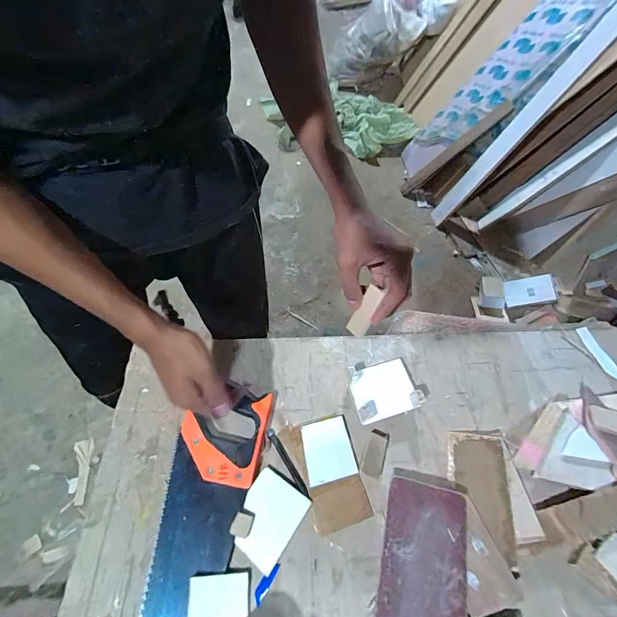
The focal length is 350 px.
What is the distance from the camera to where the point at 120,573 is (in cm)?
42.4

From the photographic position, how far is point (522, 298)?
140.0cm

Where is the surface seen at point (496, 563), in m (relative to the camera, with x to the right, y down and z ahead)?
(0.212, 0.283, 0.402)

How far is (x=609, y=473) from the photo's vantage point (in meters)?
0.438

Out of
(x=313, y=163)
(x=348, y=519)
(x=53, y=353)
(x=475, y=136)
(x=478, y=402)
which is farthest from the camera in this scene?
(x=475, y=136)

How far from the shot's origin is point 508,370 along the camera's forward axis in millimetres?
542

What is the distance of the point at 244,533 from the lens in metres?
0.435

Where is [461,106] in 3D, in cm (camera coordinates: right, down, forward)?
(70.9, -94.2, 154.8)

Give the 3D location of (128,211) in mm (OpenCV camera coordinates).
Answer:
(-203, -112, 390)

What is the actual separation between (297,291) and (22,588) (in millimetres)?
1168

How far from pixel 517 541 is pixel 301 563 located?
0.252 m

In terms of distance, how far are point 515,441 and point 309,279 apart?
3.592 ft

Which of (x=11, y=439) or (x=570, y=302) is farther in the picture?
(x=570, y=302)

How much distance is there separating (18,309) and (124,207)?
135.1cm

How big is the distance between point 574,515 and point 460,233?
1.388m

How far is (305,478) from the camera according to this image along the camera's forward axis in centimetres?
46.4

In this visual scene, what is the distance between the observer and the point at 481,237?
169.1cm

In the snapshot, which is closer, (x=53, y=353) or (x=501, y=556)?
(x=501, y=556)

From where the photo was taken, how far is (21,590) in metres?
0.920

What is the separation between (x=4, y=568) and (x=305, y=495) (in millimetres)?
1041

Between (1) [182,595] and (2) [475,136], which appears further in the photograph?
(2) [475,136]

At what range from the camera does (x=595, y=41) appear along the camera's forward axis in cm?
104.5

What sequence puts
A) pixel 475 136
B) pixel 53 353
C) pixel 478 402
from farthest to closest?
pixel 475 136 > pixel 53 353 > pixel 478 402
